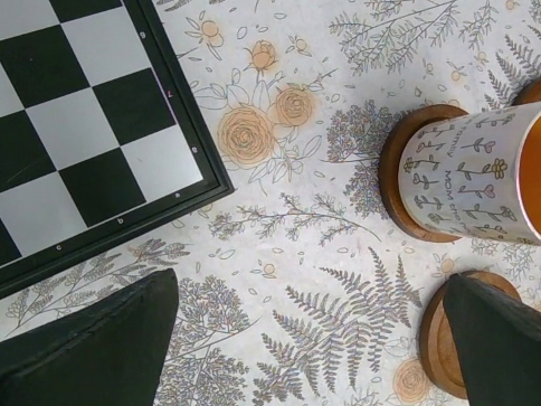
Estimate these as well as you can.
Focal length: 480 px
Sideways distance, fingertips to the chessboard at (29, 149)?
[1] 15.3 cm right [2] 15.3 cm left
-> 2
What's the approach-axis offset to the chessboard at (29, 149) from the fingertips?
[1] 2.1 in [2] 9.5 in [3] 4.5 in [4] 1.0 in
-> 3
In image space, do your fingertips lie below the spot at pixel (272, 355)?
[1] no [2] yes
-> 1
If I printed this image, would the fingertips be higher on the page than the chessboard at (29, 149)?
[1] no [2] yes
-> 1
